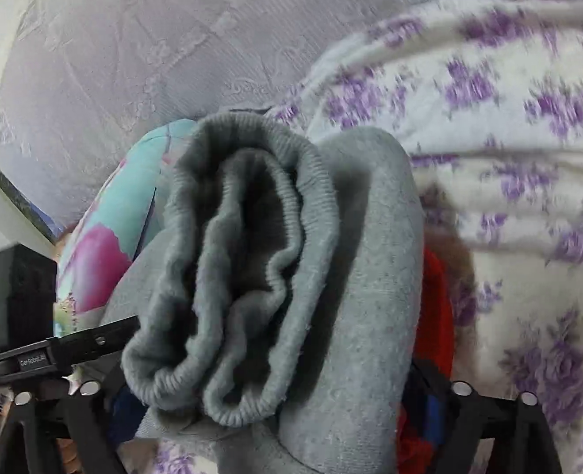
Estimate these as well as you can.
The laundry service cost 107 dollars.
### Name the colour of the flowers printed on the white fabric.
Purple.

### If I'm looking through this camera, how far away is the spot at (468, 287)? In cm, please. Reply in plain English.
The distance between the lens and the spot at (468, 287) is 13.6 centimetres.

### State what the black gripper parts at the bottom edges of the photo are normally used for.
Grasping and holding objects.

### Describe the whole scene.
A bundled grey garment with thick, ribbed edges is held up close to the camera, between the dark parts of a gripper. Behind it are a white fabric with a purple floral print, a piece of red fabric and a pale, embossed surface. A colourful item in light teal and pink is partly visible on the left.

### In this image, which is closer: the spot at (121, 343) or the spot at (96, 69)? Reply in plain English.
From the camera's viewpoint, the closer of the spot at (121, 343) and the spot at (96, 69) is the spot at (121, 343).

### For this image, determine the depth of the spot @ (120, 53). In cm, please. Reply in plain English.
Judging by eye, the spot @ (120, 53) is 30.4 centimetres from the camera.

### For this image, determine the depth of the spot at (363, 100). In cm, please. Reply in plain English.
Along the camera's viewing axis, the spot at (363, 100) is 22.3 centimetres out.

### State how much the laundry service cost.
The laundry service cost 107 dollars.

